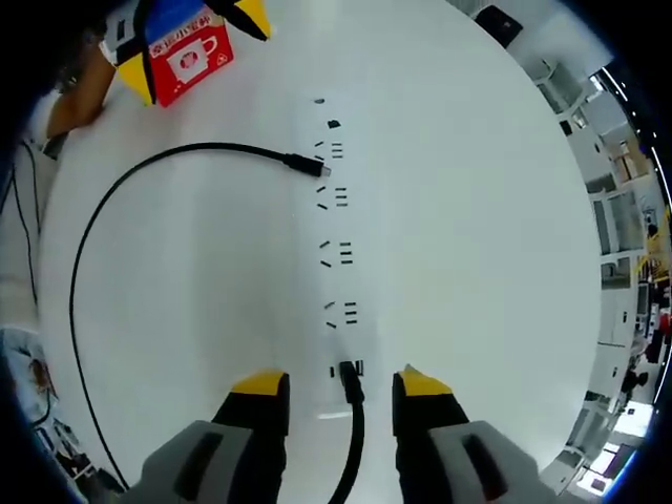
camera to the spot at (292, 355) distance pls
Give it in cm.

Around 14.4 cm.

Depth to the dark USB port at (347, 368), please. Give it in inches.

It's about 5.6 in away.

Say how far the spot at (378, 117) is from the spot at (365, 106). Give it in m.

Roughly 0.017 m in a straight line.

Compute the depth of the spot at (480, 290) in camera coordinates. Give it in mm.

About 164 mm.

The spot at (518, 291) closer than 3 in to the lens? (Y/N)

N

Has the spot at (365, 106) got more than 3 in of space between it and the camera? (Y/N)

Y

